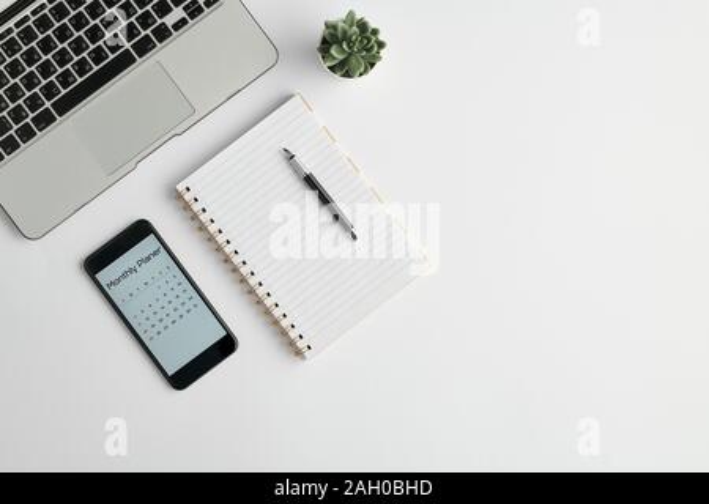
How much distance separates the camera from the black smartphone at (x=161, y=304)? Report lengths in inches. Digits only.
49.3
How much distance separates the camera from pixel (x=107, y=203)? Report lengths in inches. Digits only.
48.9
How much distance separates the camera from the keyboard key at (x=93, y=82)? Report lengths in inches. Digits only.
47.6
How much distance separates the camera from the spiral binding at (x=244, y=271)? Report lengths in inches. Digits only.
49.1
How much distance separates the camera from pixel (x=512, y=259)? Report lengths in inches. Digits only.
50.8
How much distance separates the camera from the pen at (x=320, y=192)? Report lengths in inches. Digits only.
49.0
